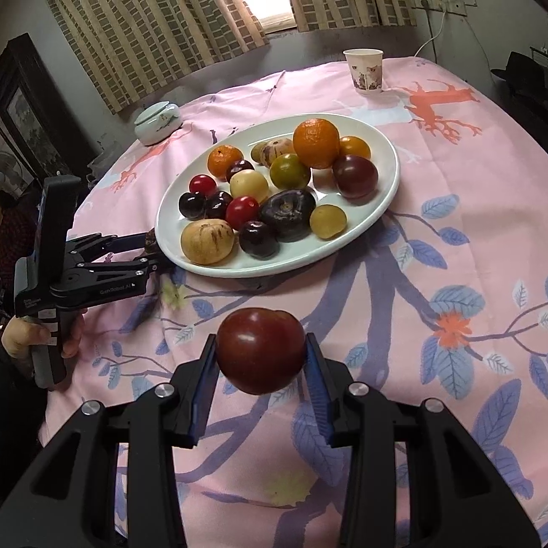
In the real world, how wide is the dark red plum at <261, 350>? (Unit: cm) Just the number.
3.8
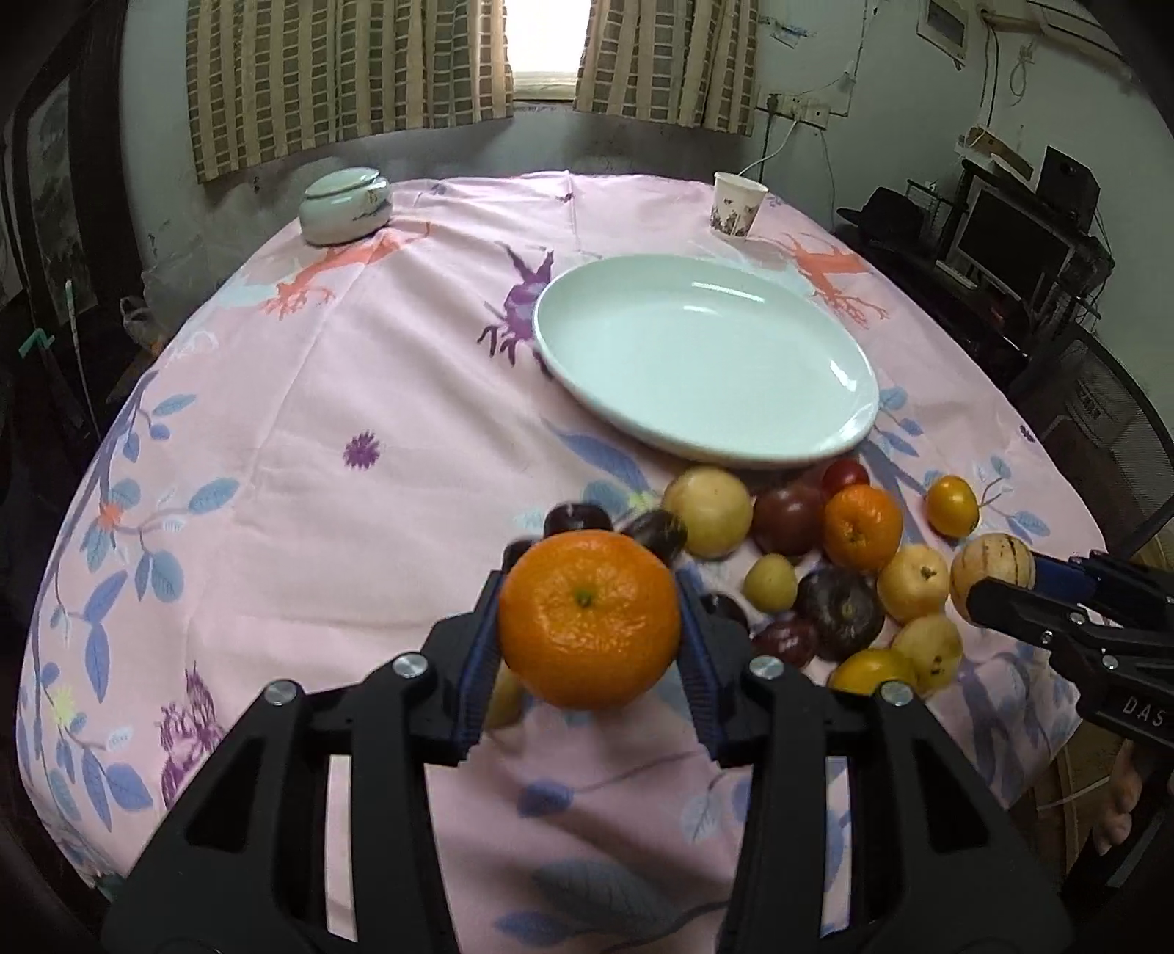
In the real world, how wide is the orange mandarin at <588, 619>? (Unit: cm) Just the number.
4.0
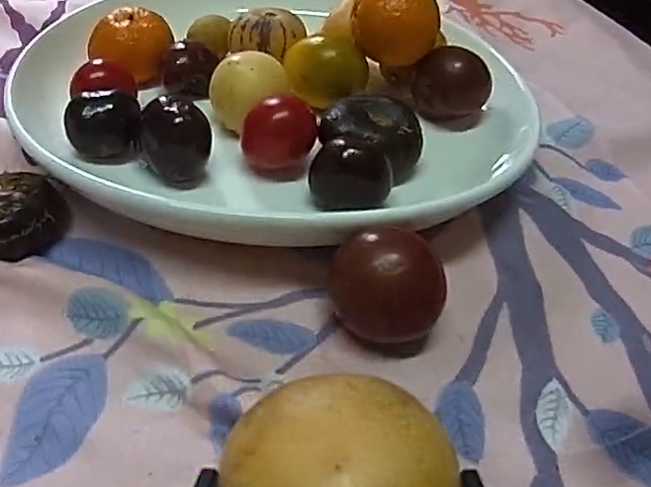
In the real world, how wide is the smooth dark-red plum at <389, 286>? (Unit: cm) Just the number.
3.7
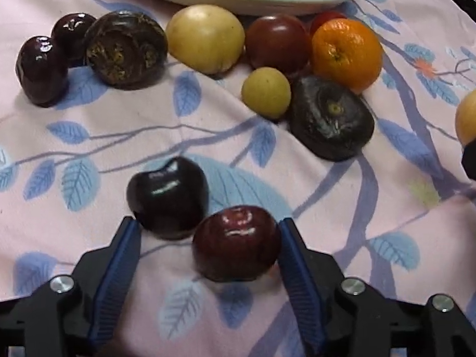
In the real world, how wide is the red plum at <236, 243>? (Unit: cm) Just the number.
3.1
